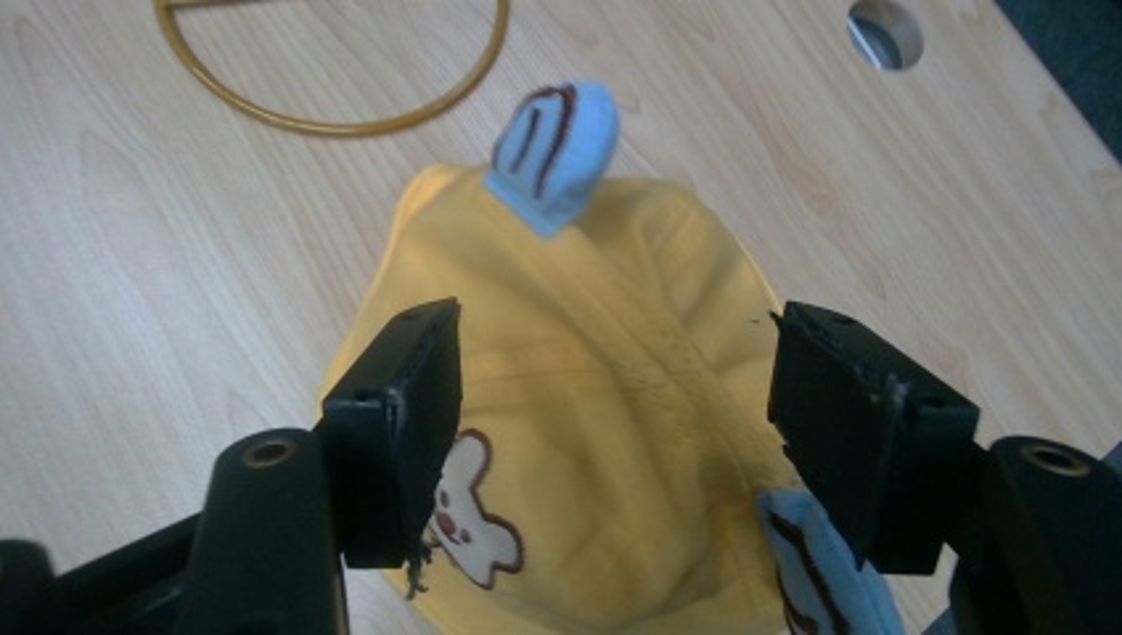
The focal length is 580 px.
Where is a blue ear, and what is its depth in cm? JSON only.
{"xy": [554, 141], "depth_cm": 13.0}
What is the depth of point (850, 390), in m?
0.077
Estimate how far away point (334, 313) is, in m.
0.241
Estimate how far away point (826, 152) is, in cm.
30.5
